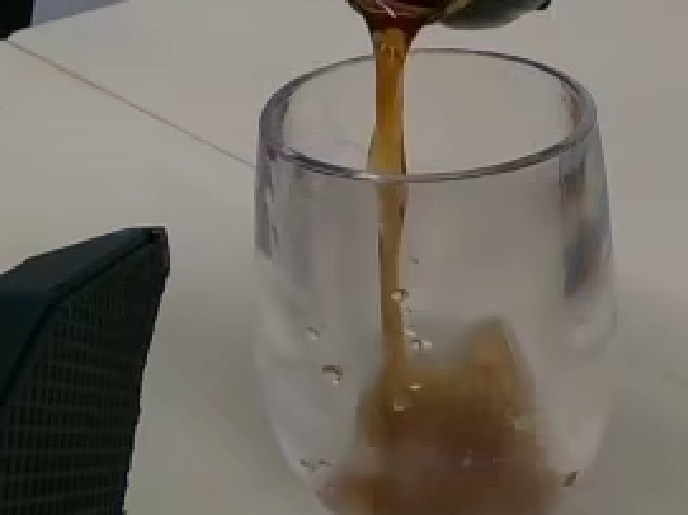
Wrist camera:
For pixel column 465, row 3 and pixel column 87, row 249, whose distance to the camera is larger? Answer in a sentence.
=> Comparing pixel column 465, row 3 with pixel column 87, row 249, the object at greater depth is pixel column 465, row 3.
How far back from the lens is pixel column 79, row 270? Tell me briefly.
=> Pixel column 79, row 270 sits 84 mm from the camera.
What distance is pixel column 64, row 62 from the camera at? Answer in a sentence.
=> Seen from the camera, pixel column 64, row 62 lies at a depth of 686 mm.
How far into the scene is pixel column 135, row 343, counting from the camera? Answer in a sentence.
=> Looking through the camera, pixel column 135, row 343 is about 97 mm away.
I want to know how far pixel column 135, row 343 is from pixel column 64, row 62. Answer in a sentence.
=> distance from pixel column 135, row 343 to pixel column 64, row 62 is roughly 630 mm
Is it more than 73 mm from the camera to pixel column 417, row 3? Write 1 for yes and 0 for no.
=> 1
